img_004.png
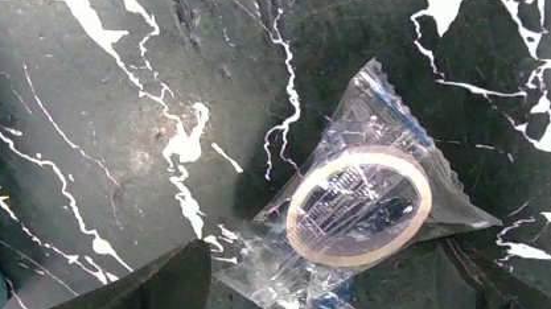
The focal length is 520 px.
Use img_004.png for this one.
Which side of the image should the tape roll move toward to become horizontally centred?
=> left
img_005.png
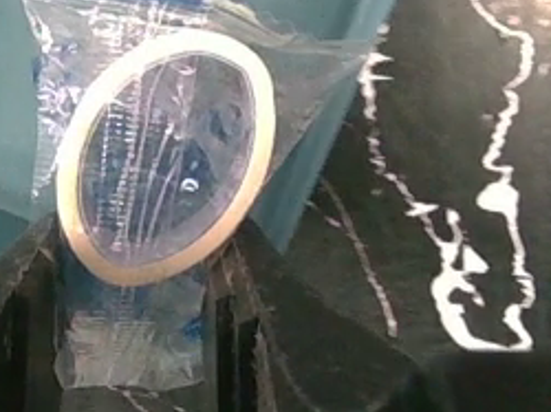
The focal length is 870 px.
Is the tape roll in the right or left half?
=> left
